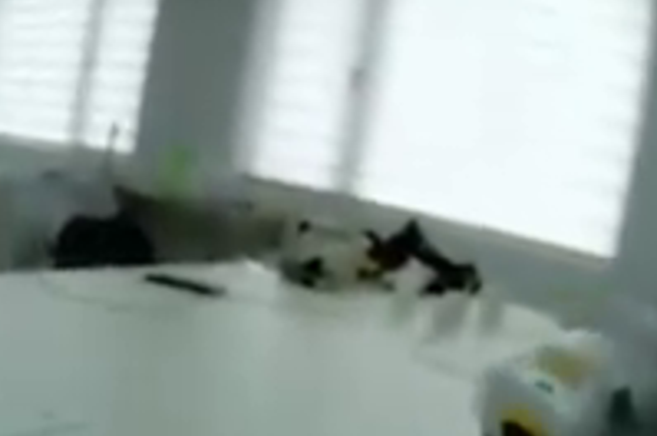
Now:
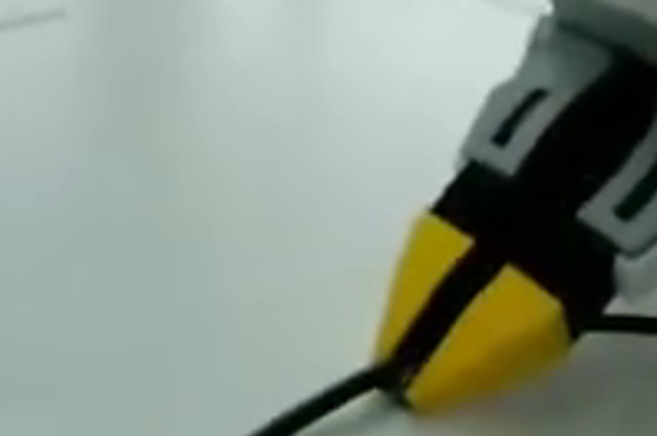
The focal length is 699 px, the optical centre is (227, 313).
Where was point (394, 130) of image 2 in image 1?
out of view
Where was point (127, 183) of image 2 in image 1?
out of view
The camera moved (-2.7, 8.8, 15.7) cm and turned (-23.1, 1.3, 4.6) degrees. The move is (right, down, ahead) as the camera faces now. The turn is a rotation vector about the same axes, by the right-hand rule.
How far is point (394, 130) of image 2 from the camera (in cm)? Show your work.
Same point in image 1: out of view, so can't triangulate
Estimated depth ≈ 37.1 cm
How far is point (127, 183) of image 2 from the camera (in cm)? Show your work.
Same point in image 1: out of view, so can't triangulate
Estimated depth ≈ 28.3 cm
